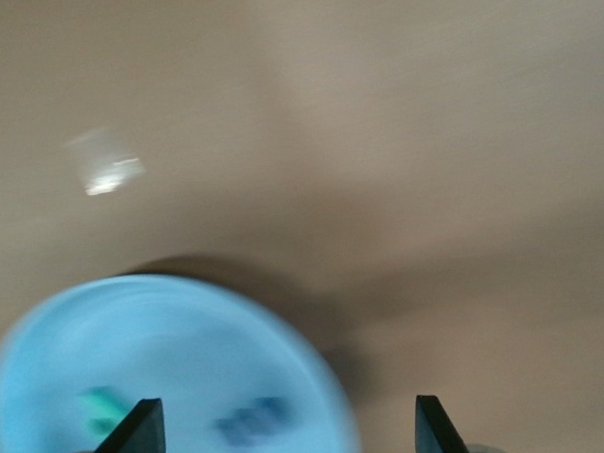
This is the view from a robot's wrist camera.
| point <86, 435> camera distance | 250 millimeters |
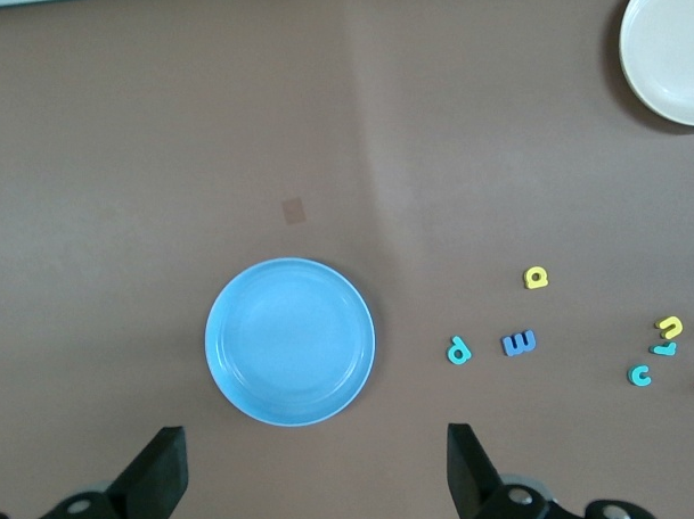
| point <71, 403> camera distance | 536 millimeters |
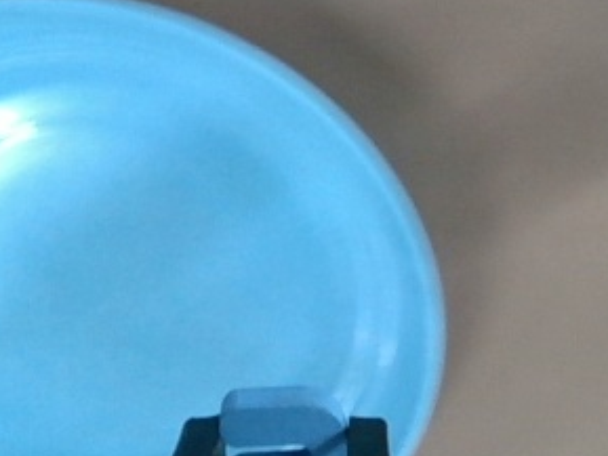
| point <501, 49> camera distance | 213 millimeters |
